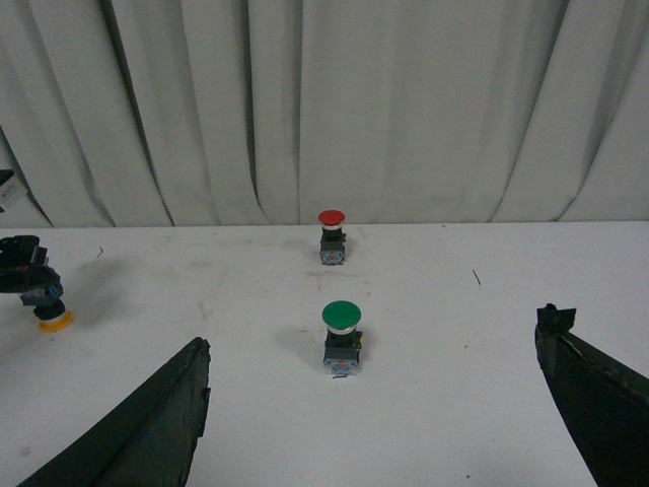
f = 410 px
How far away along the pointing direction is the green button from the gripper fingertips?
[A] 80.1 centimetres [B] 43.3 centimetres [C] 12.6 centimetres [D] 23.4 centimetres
D
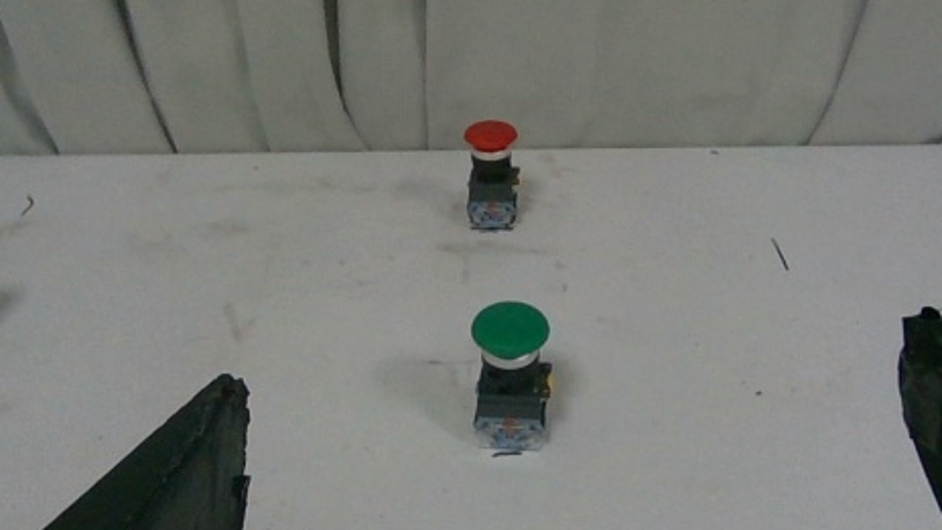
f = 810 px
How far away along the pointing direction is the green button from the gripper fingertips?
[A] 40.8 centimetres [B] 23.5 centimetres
B
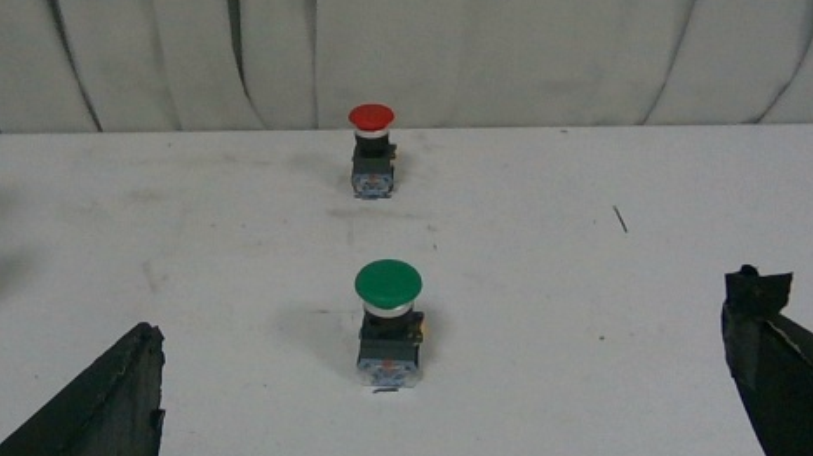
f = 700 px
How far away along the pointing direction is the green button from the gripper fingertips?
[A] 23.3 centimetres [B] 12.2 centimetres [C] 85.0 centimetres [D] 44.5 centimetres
A
